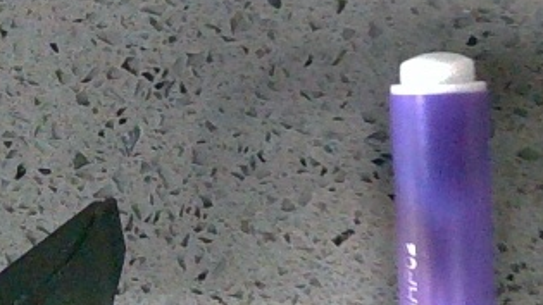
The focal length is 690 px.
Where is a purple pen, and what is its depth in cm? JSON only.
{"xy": [440, 100], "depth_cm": 10.9}
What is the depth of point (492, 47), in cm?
12.0
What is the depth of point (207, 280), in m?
0.121
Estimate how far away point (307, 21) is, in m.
0.120
